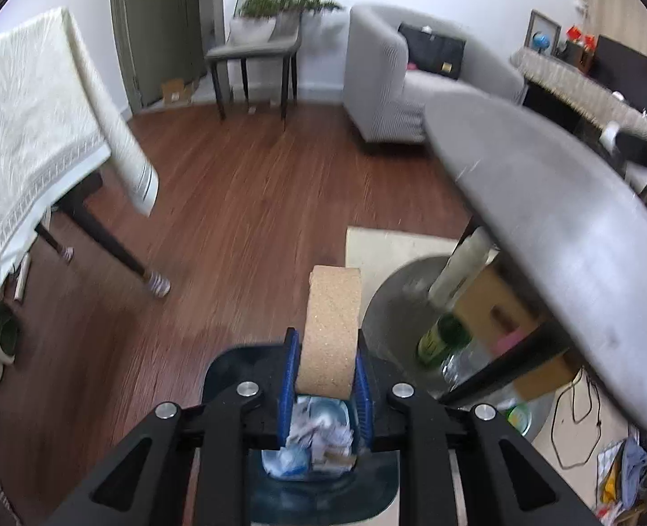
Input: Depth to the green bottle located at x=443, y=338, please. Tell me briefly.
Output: It's roughly 37.6 centimetres from the lens.
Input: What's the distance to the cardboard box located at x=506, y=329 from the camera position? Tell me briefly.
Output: Looks like 21.9 centimetres.
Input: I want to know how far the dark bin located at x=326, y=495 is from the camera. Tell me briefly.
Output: About 39.6 centimetres from the camera.
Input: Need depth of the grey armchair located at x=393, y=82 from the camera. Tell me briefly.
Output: Roughly 77.6 centimetres from the viewpoint.
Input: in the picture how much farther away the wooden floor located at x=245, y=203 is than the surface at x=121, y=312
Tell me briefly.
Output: Approximately 27.1 centimetres.
